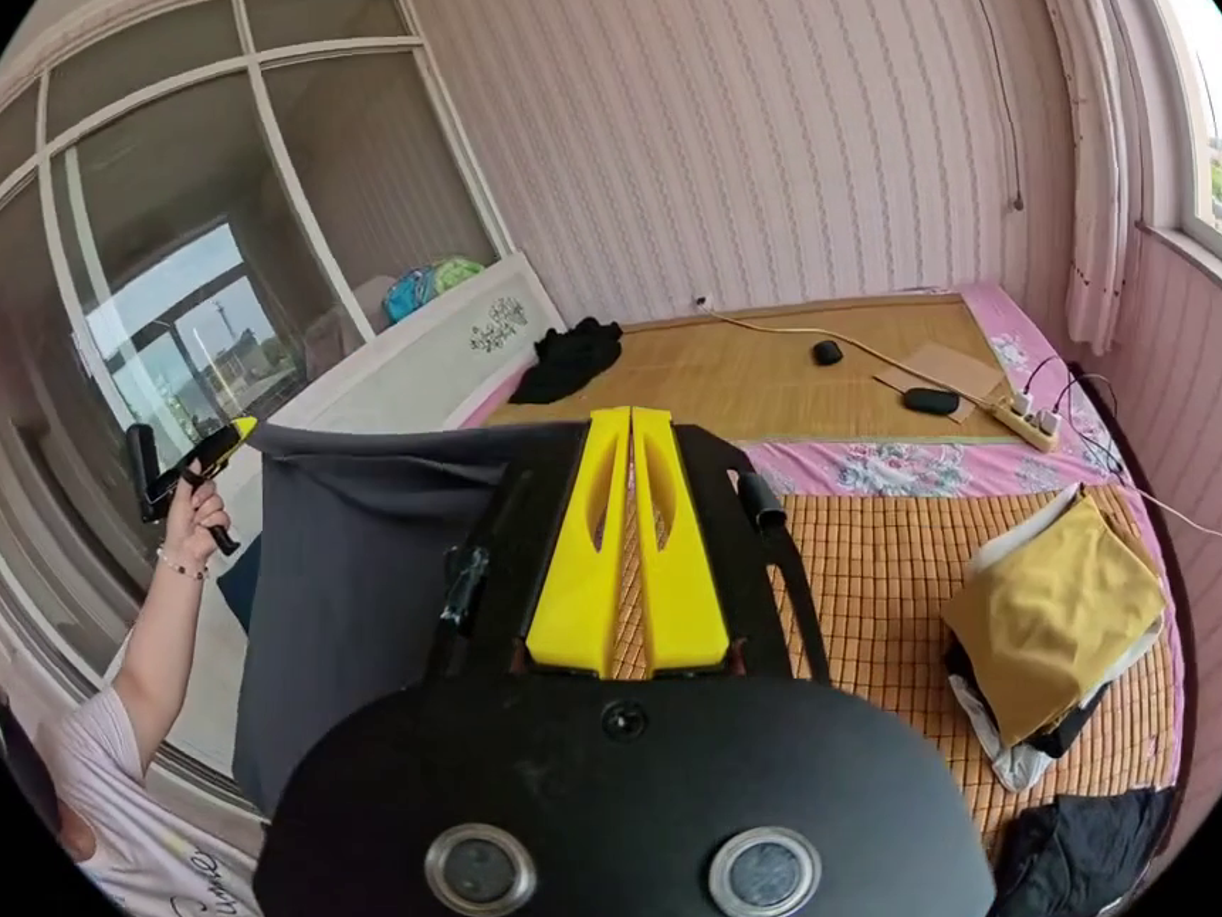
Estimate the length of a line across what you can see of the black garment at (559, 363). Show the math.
Physical span ≈ 55.9 cm
Opposite edges: (510, 403), (611, 323)
Apparent span = sqrt((611 - 510)^2 + (403 - 323)^2) = 129 px
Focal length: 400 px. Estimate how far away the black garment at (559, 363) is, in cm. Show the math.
Depth = focal length * physical span / apparent span = 400 * 55.9 / 129 = 173.3 cm
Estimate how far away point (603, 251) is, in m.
1.675
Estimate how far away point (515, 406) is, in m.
1.555
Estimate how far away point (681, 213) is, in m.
1.450
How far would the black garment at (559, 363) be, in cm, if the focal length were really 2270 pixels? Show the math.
Depth = focal length * physical span / apparent span = 2270 * 55.9 / 129 = 983.7 cm
